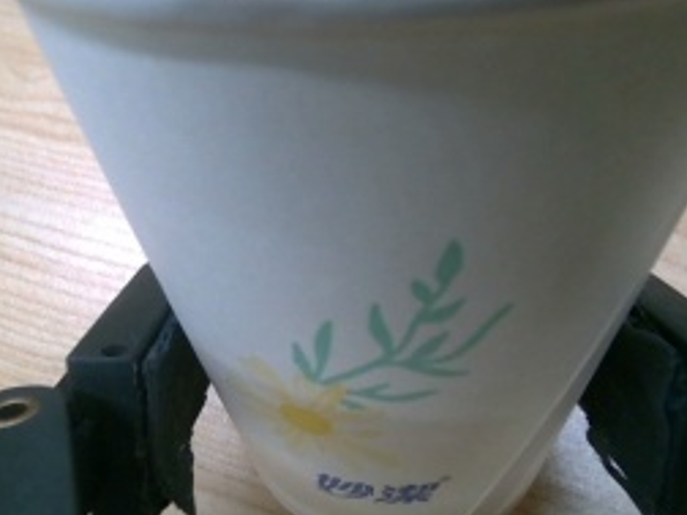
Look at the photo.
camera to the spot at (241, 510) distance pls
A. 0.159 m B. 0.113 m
B
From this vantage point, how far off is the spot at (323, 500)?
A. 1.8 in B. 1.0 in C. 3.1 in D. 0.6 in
C
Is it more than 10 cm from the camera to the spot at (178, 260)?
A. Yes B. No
B
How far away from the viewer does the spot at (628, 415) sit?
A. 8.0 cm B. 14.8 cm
A
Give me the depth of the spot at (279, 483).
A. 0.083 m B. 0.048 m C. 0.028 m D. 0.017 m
A
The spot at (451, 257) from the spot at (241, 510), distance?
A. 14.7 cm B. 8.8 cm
B
